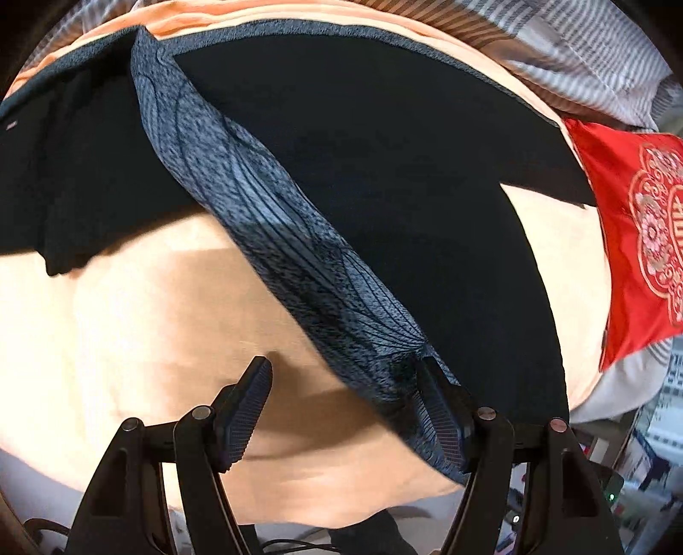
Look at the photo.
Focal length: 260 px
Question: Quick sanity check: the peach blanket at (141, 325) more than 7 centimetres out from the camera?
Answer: Yep

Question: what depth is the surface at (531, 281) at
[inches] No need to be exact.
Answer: About 7 inches.

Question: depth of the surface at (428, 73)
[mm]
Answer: It's 167 millimetres away.

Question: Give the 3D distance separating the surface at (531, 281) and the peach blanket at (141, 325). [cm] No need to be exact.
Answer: Just about 28 centimetres.

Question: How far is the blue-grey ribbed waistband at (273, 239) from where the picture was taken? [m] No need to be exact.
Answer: 0.12 metres from the camera.

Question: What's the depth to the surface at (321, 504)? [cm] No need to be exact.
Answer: It's 13 centimetres away.

